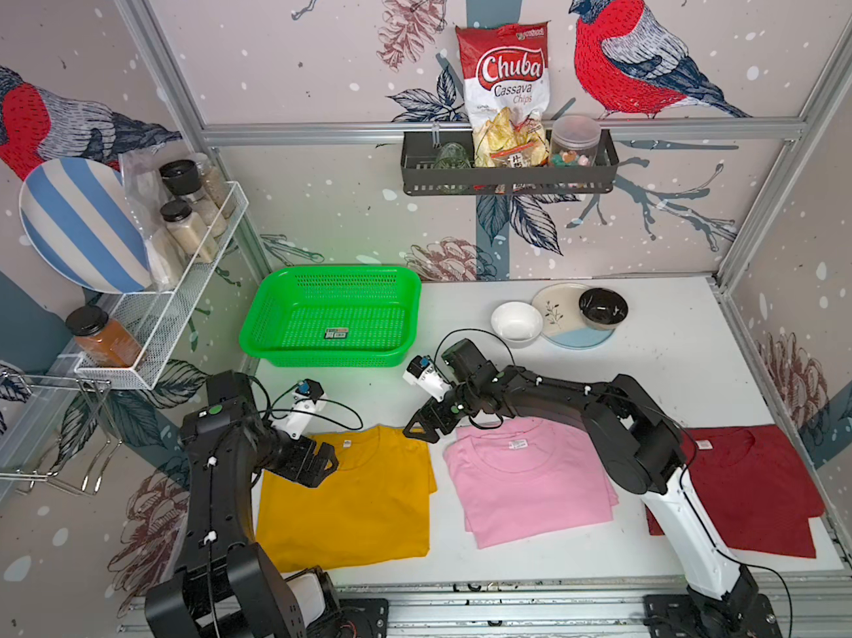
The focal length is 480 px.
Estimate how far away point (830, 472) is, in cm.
92.0
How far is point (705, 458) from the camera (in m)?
0.911
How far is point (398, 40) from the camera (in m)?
0.854
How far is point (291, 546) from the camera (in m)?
0.819
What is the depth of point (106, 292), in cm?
70.1
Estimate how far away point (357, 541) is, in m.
0.828
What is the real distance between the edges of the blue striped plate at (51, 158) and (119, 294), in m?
0.202
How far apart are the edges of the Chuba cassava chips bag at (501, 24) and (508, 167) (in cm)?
23.3
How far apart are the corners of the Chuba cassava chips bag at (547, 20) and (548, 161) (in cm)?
23.6
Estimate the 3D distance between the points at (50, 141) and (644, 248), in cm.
118.8
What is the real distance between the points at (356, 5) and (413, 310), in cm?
57.4
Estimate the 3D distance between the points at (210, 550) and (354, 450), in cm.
50.7
